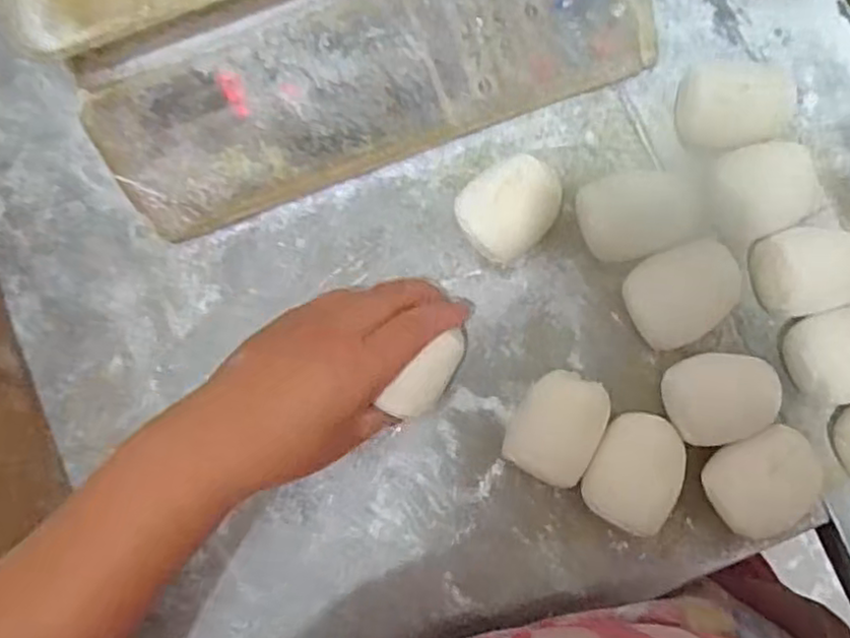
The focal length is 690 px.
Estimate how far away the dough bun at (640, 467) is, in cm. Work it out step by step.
Opposite edges: (665, 419), (612, 526)
Physical span ≈ 6.8 cm
Span in the image = sqrt((665 - 612)^2 + (526 - 419)^2) = 119 px
Depth = focal length * physical span / span in the image = 690 * 6.8 / 119 = 39.4 cm
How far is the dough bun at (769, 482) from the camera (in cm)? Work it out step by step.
Opposite edges: (714, 510), (819, 458)
Physical span ≈ 6.5 cm
Span in the image = sqrt((819 - 714)^2 + (510 - 458)^2) = 117 px
Depth = focal length * physical span / span in the image = 690 * 6.5 / 117 = 38.3 cm
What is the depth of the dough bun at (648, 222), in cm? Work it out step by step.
Opposite edges: (576, 216), (706, 217)
Physical span ≈ 7.6 cm
Span in the image = sqrt((706 - 576)^2 + (217 - 216)^2) = 130 px
Depth = focal length * physical span / span in the image = 690 * 7.6 / 130 = 40.3 cm
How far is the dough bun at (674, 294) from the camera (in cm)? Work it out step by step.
Opposite edges: (631, 320), (739, 266)
Physical span ≈ 7.1 cm
Span in the image = sqrt((739 - 631)^2 + (320 - 266)^2) = 121 px
Depth = focal length * physical span / span in the image = 690 * 7.1 / 121 = 40.5 cm
